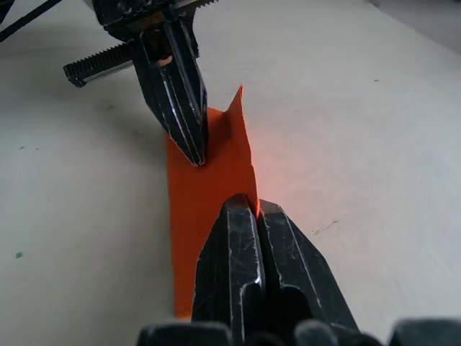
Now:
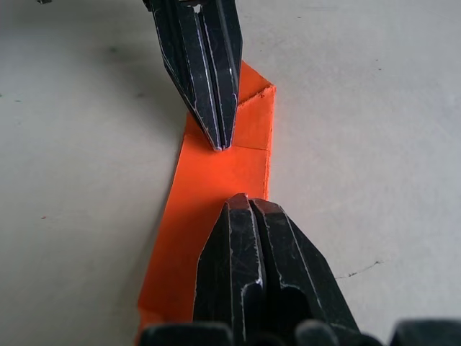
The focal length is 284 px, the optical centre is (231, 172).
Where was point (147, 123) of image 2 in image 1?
[139, 154]
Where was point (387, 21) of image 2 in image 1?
[313, 73]
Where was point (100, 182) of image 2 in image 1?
[106, 198]
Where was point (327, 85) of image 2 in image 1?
[275, 116]
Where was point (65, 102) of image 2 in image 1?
[73, 146]
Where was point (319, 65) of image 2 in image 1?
[267, 104]
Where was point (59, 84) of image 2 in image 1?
[67, 134]
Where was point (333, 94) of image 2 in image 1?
[280, 122]
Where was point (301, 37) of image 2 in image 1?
[251, 87]
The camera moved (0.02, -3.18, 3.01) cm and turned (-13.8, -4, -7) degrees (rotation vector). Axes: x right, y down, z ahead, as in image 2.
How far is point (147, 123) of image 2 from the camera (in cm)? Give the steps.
Same point in image 1: (139, 154)
Lens distortion: small
Corrected for the turn = (139, 154) rotated by (13.8, 4, 7) degrees = (164, 74)
Shift in y = 74 − 123 = -49 px
Pixels from centre = 74 − 172 = -98 px
Depth = (focal length × move down − pixels from centre × move ahead) / shift = (284 × (-3.18) − (-98) × 3.01) / (-49) = (-903.12 − (-294.98)) / (-49) = -608.14 / (-49) = 12.4 cm
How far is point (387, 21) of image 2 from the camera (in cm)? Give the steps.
Same point in image 1: (313, 73)
Lens distortion: small
Corrected for the turn = (313, 73) rotated by (13.8, 4, 7) degrees = (365, -2)
Shift in y = -2 − 21 = -23 px
Pixels from centre = -2 − 172 = -174 px
Depth = (focal length × move down − pixels from centre × move ahead) / shift = (284 × (-3.18) − (-174) × 3.01) / (-23) = (-903.12 − (-523.74)) / (-23) = -379.38 / (-23) = 16.5 cm
